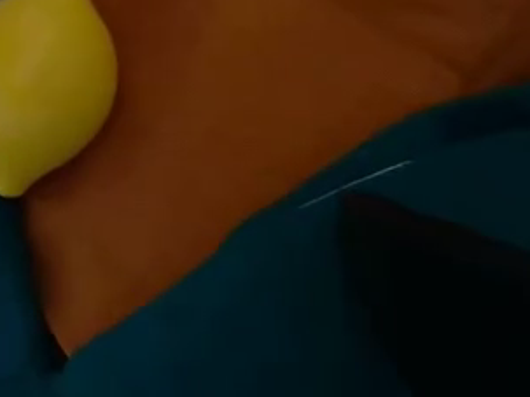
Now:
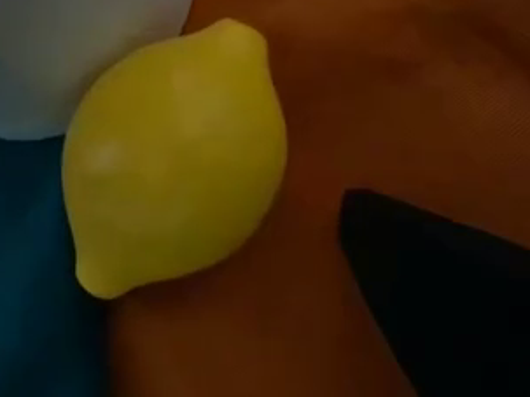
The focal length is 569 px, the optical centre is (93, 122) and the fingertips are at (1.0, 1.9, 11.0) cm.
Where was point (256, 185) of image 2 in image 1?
[95, 84]
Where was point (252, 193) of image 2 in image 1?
[93, 91]
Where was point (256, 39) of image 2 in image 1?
out of view
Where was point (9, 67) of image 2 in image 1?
out of view
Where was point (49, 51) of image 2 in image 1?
out of view
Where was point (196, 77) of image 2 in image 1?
[35, 16]
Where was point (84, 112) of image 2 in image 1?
out of view
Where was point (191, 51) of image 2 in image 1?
out of view
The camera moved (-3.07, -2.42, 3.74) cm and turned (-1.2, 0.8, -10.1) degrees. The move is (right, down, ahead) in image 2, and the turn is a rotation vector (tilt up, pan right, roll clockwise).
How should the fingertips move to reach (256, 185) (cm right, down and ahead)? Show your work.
Match in image 1: (95, 84)
Lens distortion: small
Corrected for the turn = (95, 84) rotated by (1.2, -0.8, 10.1) degrees = (95, 72)
Parallax in x = 95 - 256 = -161 px
Pixels from centre = 95 - 93 = 2 px
Depth = (focal length * move right - pixels from centre * move ahead) / parallax = (569 * (-3.07) - 2 * 3.74) / (-161) = (-1746.83 - 7.48) / (-161) = -1754.31 / (-161) = 10.9 cm
Right of the camera = (x - centre x) * depth / focal length = (256 - 93) * 10.9 / 569 = 3.1 cm
Down from the camera = (y - centre y) * depth / focal length = (185 - 122) * 10.9 / 569 = 1.2 cm
From the fingertips = (right, down, depth) - fingertips = (3.1, 1.2, 10.9) - (1.0, 1.9, 11.0) = (2.1, -0.7, -0.1) cm
If I closed now, would that point be between the fingertips? maybe
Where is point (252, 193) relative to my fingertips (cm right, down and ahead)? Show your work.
Match in image 1: (93, 91)
Lens distortion: small
Corrected for the turn = (93, 91) rotated by (1.2, -0.8, 10.1) degrees = (92, 79)
Parallax in x = 92 - 252 = -160 px
Pixels from centre = 92 - 93 = -1 px
Depth = (focal length * move right - pixels from centre * move ahead) / parallax = (569 * (-3.07) - (-1) * 3.74) / (-160) = (-1746.83 - (-3.74)) / (-160) = -1743.09 / (-160) = 10.9 cm
Right of the camera = (x - centre x) * depth / focal length = (252 - 93) * 10.9 / 569 = 3.0 cm
Down from the camera = (y - centre y) * depth / focal length = (193 - 122) * 10.9 / 569 = 1.4 cm
From the fingertips = (right, down, depth) - fingertips = (3.0, 1.4, 10.9) - (1.0, 1.9, 11.0) = (2.0, -0.5, -0.1) cm
If I closed now, would that point be between the fingertips? maybe
